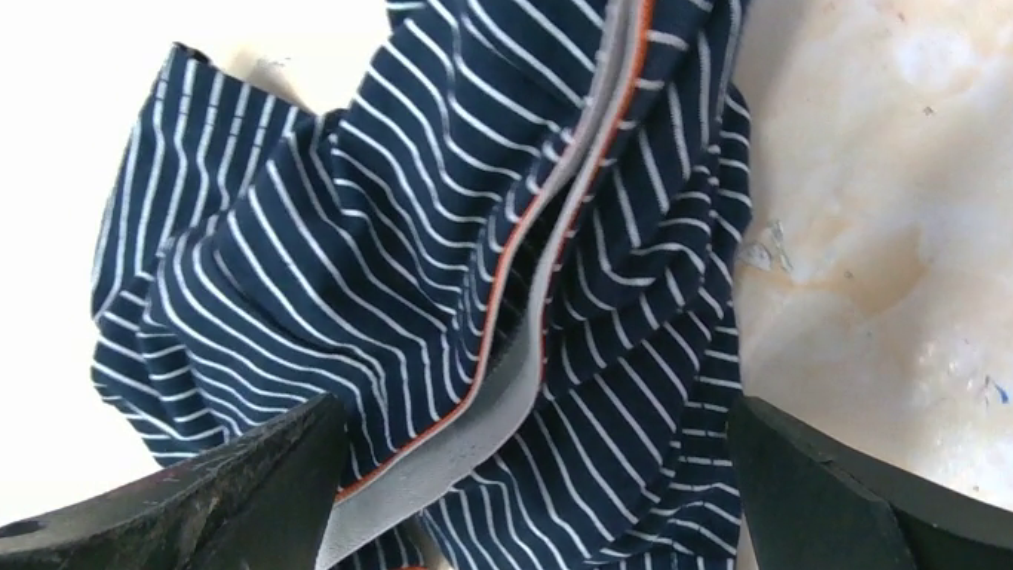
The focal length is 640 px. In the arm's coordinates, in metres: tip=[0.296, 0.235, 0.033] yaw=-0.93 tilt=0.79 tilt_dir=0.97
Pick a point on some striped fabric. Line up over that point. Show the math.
Striped fabric: pixel (319, 259)
Spot straight below the gripper: (541, 407)
Offset right in the image ≈ -0.048 m
Offset up in the image ≈ 0.034 m
Image right, in the arm's axes = (cos(yaw), sin(yaw)) = (cos(-0.93), sin(-0.93)) = (0.598, -0.802)
Image up, in the arm's axes = (-sin(yaw), cos(yaw)) = (0.802, 0.598)
Move = offset right · image right + offset up · image up = -0.048 · (0.598, -0.802) + 0.034 · (0.802, 0.598) = (-0.001, 0.059) m
Goal = tip + move = (0.296, 0.235) + (-0.001, 0.059) = (0.295, 0.294) m
Length of the move = √((-0.001)² + 0.059²) = 0.059 m
Lined up already (within 0.02 m)? 0.059 ≥ 0.02, so no
